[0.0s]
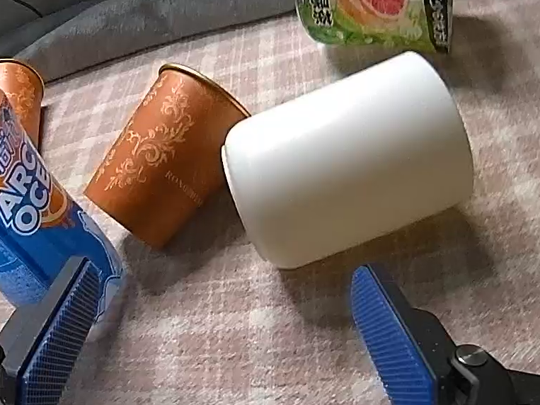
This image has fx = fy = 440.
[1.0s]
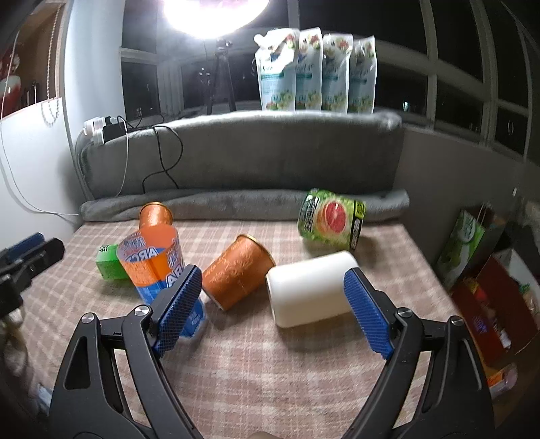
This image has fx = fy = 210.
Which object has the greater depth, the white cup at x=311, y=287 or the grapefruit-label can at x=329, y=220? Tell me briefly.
Looks like the grapefruit-label can.
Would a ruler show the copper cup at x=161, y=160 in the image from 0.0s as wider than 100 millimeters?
No.
